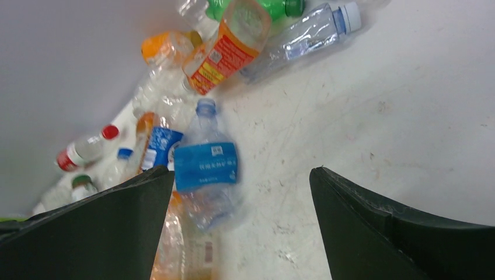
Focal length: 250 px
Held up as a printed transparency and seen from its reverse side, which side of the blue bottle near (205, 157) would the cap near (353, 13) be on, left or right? left
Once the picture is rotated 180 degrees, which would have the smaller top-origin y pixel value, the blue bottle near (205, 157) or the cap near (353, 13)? the blue bottle
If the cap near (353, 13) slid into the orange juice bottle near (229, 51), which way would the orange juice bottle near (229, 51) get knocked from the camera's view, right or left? left
